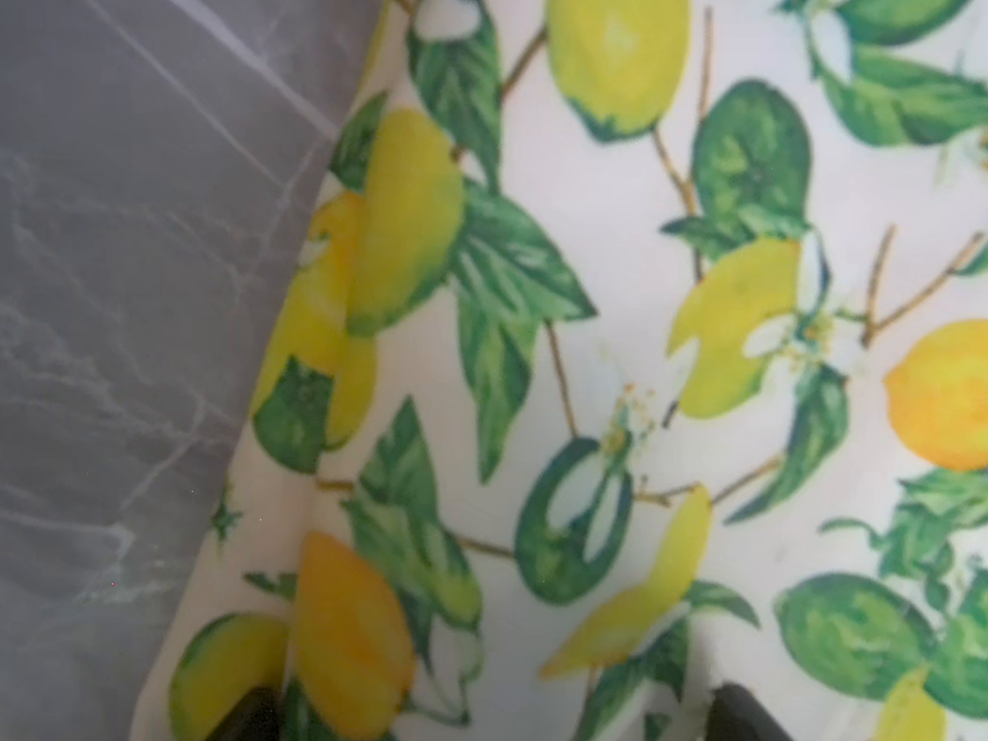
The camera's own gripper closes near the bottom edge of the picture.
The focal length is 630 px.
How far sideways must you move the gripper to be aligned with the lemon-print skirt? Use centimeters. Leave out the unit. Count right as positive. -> 4.7
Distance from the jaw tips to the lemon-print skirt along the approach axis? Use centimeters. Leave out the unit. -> 1.6
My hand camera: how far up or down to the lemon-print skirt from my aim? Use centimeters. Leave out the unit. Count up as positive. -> 5.1
